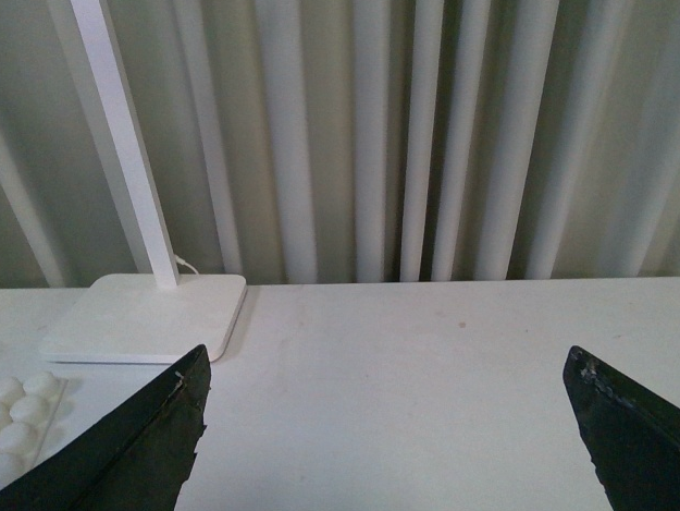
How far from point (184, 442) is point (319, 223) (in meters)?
0.55

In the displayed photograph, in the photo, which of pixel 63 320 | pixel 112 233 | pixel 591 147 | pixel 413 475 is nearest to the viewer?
pixel 413 475

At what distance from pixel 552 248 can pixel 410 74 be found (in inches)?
12.70

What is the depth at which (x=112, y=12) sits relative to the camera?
0.49 metres

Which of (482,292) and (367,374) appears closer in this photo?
(367,374)

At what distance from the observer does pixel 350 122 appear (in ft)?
1.82

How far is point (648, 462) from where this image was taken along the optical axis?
7.5cm

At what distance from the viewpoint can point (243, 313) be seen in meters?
0.57

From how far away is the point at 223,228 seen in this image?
0.60 m

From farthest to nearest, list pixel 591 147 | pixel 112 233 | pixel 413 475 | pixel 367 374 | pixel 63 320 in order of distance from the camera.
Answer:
pixel 112 233, pixel 591 147, pixel 63 320, pixel 367 374, pixel 413 475

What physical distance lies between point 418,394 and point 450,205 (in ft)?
0.82

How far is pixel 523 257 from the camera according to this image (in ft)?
2.16

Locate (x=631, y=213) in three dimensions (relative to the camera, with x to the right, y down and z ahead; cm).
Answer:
(42.0, -6.1, 61.6)

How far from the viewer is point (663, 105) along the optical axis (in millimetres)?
540

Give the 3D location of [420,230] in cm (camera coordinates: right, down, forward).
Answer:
(10.9, -3.4, 58.8)

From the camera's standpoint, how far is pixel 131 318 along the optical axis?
1.702 ft

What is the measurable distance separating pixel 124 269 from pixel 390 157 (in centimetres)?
44.0

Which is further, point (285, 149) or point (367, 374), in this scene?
point (285, 149)

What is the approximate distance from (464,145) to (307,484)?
401mm

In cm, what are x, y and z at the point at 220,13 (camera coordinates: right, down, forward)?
(-13.6, -27.4, 49.1)

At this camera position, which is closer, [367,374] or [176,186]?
[367,374]

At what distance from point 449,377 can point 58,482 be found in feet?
1.45

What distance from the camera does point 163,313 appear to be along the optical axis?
52.6 centimetres
